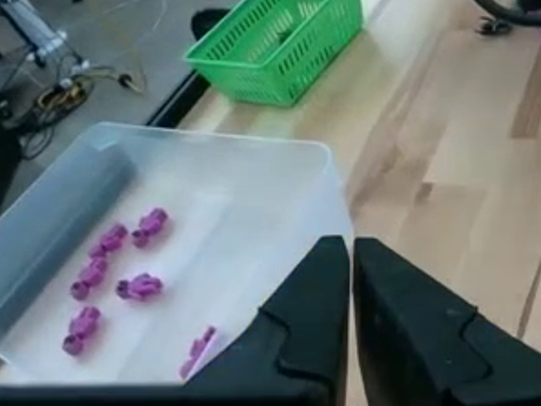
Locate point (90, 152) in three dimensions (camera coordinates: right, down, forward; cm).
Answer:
(-14.9, -4.3, 49.6)

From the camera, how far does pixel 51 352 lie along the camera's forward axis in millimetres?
423

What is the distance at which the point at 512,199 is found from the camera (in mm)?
340

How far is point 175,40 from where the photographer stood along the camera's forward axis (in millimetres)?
2955

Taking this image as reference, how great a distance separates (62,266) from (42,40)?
11.067 feet

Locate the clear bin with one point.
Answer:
[228, 199]

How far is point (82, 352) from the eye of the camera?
41.0 centimetres

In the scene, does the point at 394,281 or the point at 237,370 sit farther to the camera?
the point at 394,281

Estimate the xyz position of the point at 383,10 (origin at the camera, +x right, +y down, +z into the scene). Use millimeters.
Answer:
(109, -187, 554)

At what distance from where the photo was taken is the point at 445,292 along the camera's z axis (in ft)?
0.27

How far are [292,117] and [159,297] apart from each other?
188 mm

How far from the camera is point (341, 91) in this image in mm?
492

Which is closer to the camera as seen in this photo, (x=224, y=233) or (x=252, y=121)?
(x=224, y=233)

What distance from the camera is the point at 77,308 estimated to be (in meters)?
0.44

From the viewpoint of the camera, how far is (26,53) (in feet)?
11.68

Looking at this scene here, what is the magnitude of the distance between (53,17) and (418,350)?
4.46 meters

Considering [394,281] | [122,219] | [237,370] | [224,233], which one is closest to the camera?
[237,370]

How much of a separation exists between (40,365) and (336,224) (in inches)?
9.06
